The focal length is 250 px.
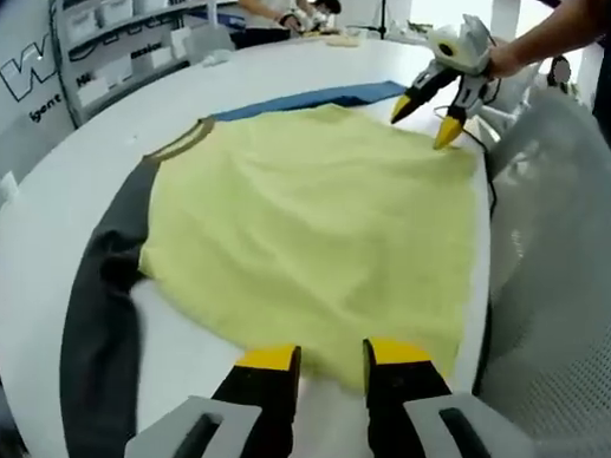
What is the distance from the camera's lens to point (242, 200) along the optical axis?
0.785 ft

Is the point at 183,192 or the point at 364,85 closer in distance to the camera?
the point at 183,192

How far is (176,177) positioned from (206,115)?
0.672 ft

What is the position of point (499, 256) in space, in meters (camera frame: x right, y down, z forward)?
(0.193, 0.029, 0.196)

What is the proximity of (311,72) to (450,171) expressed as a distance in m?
0.511

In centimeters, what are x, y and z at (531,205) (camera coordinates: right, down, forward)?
(24.4, -2.5, 19.1)

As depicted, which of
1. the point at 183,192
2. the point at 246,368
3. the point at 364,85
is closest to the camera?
the point at 246,368

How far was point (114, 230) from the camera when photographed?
21.2 cm

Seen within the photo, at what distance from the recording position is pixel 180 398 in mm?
124

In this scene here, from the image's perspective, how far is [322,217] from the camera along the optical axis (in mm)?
223

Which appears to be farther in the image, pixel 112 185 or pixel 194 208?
pixel 112 185

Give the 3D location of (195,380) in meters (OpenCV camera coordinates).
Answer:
(-0.075, 0.100, 0.134)

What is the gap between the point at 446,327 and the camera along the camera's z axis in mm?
149

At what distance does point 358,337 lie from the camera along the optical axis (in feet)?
0.491

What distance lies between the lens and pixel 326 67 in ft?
2.088

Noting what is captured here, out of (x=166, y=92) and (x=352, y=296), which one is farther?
(x=166, y=92)

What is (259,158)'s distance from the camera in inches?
11.40

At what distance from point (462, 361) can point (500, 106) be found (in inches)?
42.02

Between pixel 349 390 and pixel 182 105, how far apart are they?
60.2 centimetres

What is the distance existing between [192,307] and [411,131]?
35.9 centimetres

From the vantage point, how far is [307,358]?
14.3cm

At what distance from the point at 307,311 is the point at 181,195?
0.187 metres

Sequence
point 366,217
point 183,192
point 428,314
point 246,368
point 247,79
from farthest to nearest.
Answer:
point 247,79
point 183,192
point 366,217
point 428,314
point 246,368
